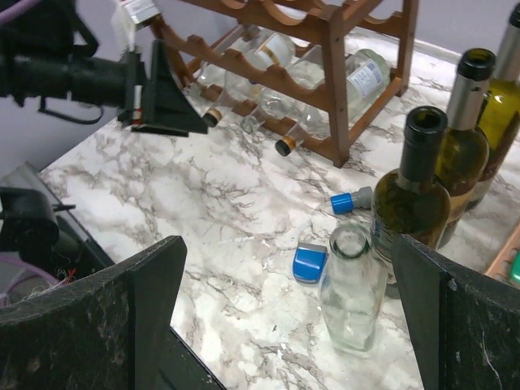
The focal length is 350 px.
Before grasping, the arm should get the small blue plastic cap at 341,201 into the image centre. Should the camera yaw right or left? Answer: right
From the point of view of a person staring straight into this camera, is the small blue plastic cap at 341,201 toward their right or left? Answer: left
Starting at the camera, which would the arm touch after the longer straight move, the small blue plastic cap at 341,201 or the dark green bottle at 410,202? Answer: the small blue plastic cap
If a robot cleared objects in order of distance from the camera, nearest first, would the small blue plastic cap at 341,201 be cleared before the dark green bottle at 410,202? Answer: no
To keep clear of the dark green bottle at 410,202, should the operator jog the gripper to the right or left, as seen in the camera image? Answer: left
